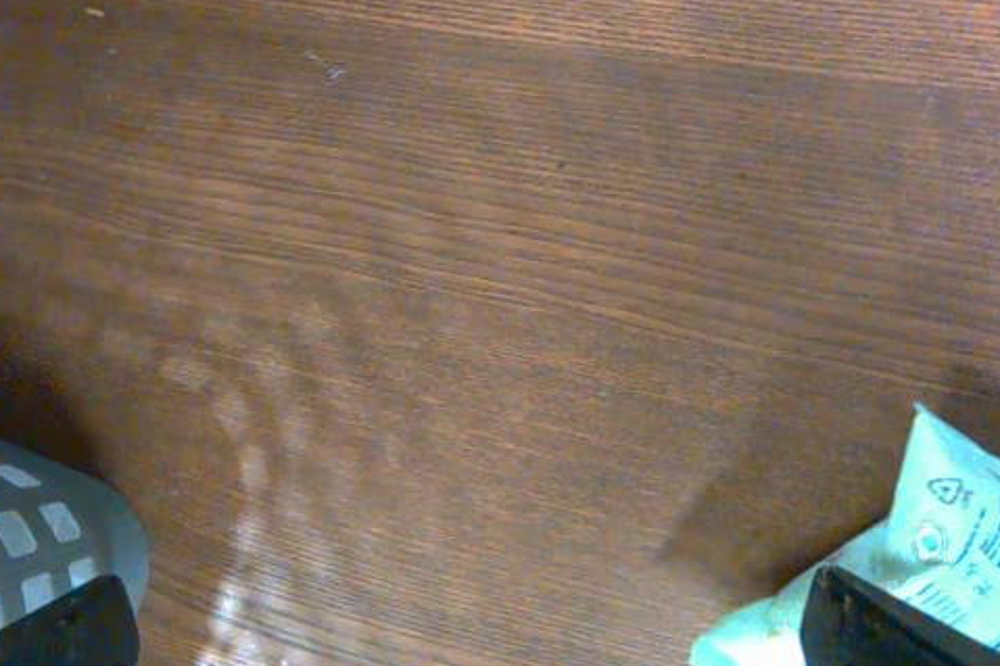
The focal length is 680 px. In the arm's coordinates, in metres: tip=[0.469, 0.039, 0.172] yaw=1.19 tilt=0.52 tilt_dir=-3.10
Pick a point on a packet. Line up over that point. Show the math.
Packet: at (988, 550)
Going straight down, the gripper lands at: (571, 463)
Error right in the image ≈ 0.128 m
Error up in the image ≈ -0.016 m
Image right, in the arm's axes = (cos(yaw), sin(yaw)) = (cos(1.19), sin(1.19)) = (0.372, 0.928)
Image up, in the arm's axes = (-sin(yaw), cos(yaw)) = (-0.928, 0.372)
Move = error right × image right + error up × image up = 0.128 × (0.372, 0.928) + (-0.016) × (-0.928, 0.372) = (0.062, 0.113) m
Target = tip + move = (0.469, 0.039) + (0.062, 0.113) = (0.531, 0.152) m
Distance to move = √(0.062² + 0.113²) = 0.129 m
Lined up before moving (within 0.02 m)? 0.129 ≥ 0.02, so no
